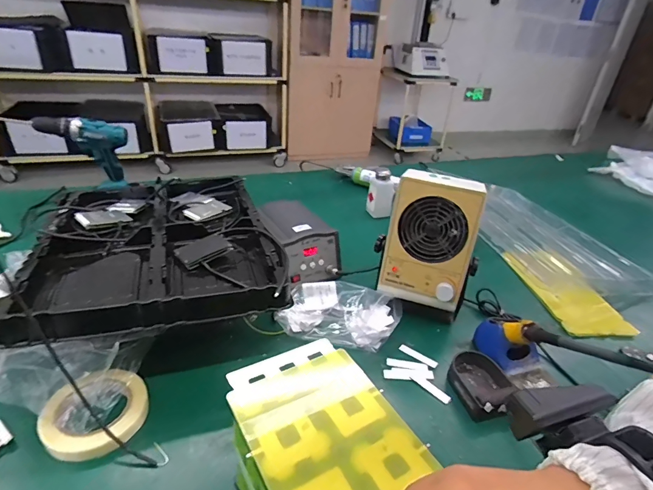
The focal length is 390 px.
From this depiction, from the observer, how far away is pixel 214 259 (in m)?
0.651

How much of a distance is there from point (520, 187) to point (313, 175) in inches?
31.93

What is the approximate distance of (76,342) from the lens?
476 mm

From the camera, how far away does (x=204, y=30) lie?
232.7cm

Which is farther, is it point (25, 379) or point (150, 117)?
point (150, 117)

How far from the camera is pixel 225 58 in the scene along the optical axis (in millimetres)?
2378

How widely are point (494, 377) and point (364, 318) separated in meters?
0.221

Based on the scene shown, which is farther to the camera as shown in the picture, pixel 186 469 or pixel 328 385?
pixel 186 469

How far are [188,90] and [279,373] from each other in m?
2.450

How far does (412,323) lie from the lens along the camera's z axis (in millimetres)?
696

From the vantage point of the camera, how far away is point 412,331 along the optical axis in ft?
2.241

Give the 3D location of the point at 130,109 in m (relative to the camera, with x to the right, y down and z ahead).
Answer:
(-1.242, -0.856, 2.514)

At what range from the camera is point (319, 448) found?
34.7 cm

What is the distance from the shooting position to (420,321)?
27.79 inches

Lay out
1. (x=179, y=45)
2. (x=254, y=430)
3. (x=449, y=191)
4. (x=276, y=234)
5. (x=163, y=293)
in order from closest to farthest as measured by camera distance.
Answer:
(x=254, y=430) < (x=163, y=293) < (x=449, y=191) < (x=276, y=234) < (x=179, y=45)

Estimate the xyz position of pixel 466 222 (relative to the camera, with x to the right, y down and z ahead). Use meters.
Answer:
(0.224, -0.035, 0.623)

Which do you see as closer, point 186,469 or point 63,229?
point 186,469

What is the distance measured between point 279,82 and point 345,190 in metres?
1.715

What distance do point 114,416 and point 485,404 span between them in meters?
0.482

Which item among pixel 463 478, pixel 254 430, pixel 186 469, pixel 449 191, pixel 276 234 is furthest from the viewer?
pixel 276 234

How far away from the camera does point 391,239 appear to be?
26.28 inches

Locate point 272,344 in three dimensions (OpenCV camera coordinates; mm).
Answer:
(-87, 161, 639)

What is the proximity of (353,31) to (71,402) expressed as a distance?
2.699m
